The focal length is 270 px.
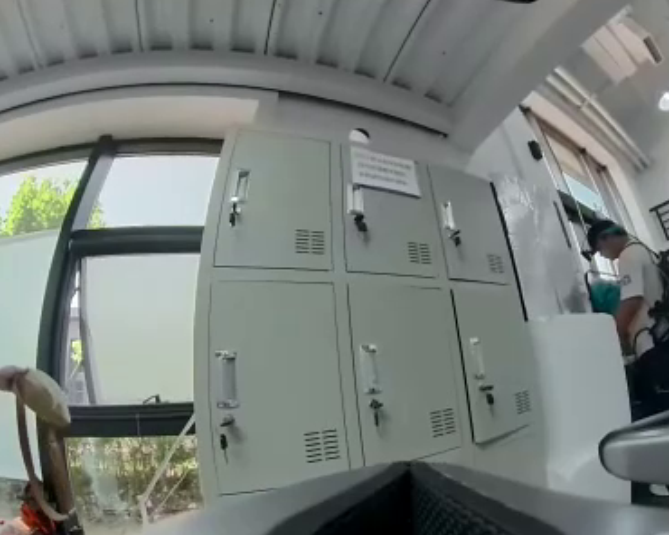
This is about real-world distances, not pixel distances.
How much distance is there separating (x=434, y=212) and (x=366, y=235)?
0.841 ft

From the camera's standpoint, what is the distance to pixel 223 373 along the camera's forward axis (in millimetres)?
503

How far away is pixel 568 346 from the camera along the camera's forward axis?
0.656 m

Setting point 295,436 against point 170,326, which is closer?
point 295,436

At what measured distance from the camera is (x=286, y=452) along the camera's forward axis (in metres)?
0.457

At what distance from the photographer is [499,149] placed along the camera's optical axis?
6.796 feet

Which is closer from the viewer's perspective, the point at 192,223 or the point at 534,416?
the point at 534,416

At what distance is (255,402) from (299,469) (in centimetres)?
15.5

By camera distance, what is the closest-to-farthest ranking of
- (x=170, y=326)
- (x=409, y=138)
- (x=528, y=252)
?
(x=528, y=252), (x=170, y=326), (x=409, y=138)

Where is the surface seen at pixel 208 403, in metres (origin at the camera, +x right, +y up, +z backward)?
(-0.247, -0.239, -0.473)

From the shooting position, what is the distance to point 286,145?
0.779 metres

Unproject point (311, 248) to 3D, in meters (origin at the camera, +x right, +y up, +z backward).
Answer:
(-0.052, 0.044, -0.658)

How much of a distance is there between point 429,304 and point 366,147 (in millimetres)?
523

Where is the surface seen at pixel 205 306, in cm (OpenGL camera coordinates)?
(-26.1, -6.9, -55.3)

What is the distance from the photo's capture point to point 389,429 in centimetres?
50.8

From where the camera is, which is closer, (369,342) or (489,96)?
(369,342)

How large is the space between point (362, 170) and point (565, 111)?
15.770ft

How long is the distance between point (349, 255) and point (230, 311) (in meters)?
0.293

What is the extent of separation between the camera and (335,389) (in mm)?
528

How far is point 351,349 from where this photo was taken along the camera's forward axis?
0.573m

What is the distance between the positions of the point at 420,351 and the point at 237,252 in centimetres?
47.0

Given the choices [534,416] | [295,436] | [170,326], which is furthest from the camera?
[170,326]

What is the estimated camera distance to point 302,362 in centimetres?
54.1
